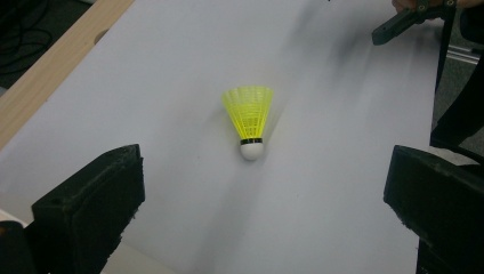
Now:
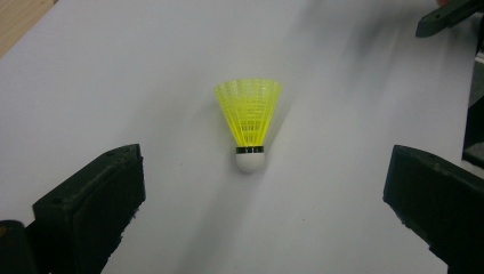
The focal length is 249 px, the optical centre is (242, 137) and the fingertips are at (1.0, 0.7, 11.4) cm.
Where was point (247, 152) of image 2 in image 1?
[249, 142]
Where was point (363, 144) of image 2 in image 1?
[346, 139]
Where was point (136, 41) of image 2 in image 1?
[158, 64]
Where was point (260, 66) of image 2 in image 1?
[258, 78]
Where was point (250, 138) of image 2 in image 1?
[250, 132]
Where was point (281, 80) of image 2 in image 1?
[274, 87]
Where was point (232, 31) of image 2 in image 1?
[234, 51]
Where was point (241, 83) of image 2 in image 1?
[240, 90]
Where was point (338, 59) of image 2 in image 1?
[322, 69]
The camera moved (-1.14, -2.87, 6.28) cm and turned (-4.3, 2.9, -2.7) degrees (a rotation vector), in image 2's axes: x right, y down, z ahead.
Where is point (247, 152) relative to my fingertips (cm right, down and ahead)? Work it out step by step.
Same point in image 1: (249, 142)
Lens distortion: small
Without the rotation = (249, 142) rotated by (4.3, -2.9, 2.7) degrees = (237, 123)
Disparity in y = 123 - 152 = -29 px
Pixels from centre = 123 - 137 = -14 px
Depth = (focal length * move down - pixels from centre * move ahead) / disparity = (249 * (-2.87) - (-14) * 6.28) / (-29) = (-714.63 - (-87.92)) / (-29) = -626.71 / (-29) = 21.6 cm
Right of the camera = (x - centre x) * depth / focal length = (247 - 242) * 21.6 / 249 = 0.4 cm
Down from the camera = (y - centre y) * depth / focal length = (152 - 137) * 21.6 / 249 = 1.3 cm
Offset = (right, down, depth) - fingertips = (0.4, 1.3, 21.6) - (1.0, 0.7, 11.4) = (-0.6, 0.6, 10.2) cm
Between the fingers? no
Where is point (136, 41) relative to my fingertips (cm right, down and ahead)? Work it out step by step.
Same point in image 1: (158, 64)
Lens distortion: small
Without the rotation = (158, 64) rotated by (4.3, -2.9, 2.7) degrees = (145, 37)
Disparity in x = 145 - 136 = 9 px, too small to triangulate
Depth by eye: about 30.5 cm
Right of the camera = (x - centre x) * depth / focal length = (136 - 242) * 30.5 / 249 = -13.0 cm
Down from the camera = (y - centre y) * depth / focal length = (41 - 137) * 30.5 / 249 = -11.8 cm
Offset = (right, down, depth) - fingertips = (-13.0, -11.8, 30.5) - (1.0, 0.7, 11.4) = (-14.0, -12.5, 19.1) cm
Between the fingers? no
